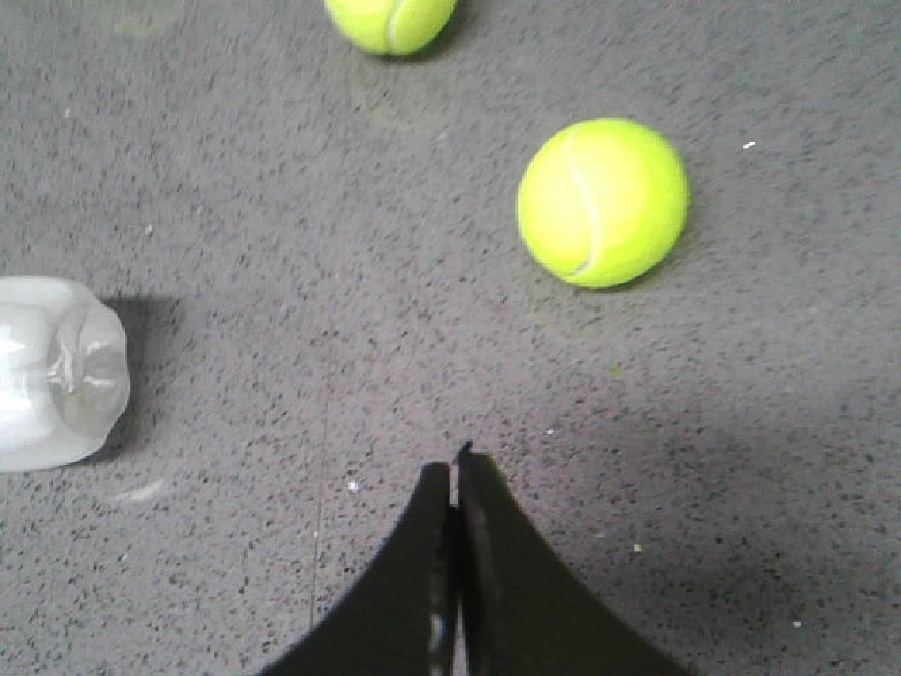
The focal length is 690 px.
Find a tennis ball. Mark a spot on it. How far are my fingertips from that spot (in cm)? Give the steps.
Where the fingertips would meet: pixel (463, 512), depth ≈ 11.7 cm
Tennis ball: pixel (601, 207), depth ≈ 25.8 cm
Ahead = object depth − fingertip depth = 25.8 − 11.7 = 14.1 cm
Right of the fingertips ≈ 5.5 cm
Down from the fingertips ≈ -7.4 cm
Straight-line distance = √(ahead² + right² + down²) = √(14.1² + 5.5² + (-7.4)²) = 16.8 cm
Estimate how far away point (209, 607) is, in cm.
26.7
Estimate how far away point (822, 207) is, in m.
0.314
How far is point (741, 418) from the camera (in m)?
0.278
